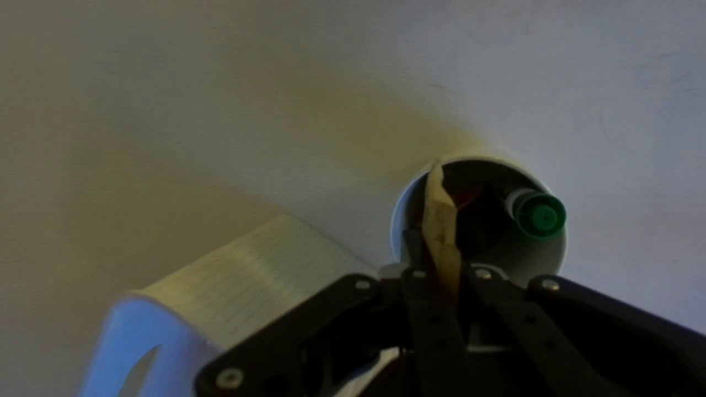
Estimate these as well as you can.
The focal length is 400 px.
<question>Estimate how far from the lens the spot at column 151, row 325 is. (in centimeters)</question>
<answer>roughly 23.0 centimeters</answer>
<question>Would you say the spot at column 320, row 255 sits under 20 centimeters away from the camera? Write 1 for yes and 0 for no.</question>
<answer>0</answer>
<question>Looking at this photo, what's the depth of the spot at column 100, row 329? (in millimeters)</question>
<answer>roughly 456 millimeters</answer>
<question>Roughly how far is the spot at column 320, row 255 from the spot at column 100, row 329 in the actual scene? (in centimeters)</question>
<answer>roughly 32.3 centimeters</answer>
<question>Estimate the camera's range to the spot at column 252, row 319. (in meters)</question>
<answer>roughly 0.201 meters</answer>
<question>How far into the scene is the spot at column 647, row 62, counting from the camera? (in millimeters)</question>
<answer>roughly 241 millimeters</answer>
